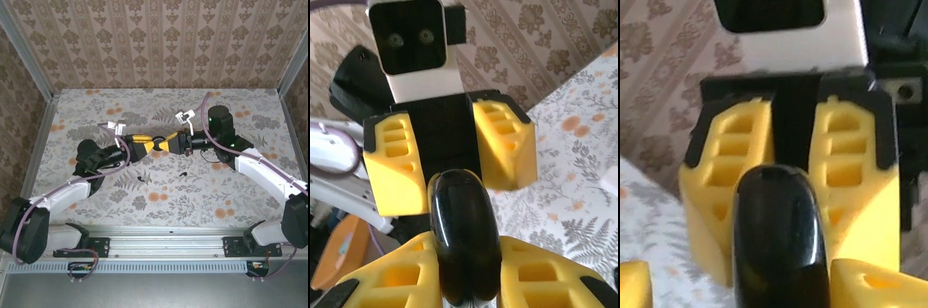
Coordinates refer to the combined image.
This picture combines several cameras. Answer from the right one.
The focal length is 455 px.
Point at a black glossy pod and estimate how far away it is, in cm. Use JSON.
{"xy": [781, 275], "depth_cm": 8.7}
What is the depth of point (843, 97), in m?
0.160
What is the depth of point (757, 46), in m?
0.191
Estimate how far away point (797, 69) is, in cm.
19.6
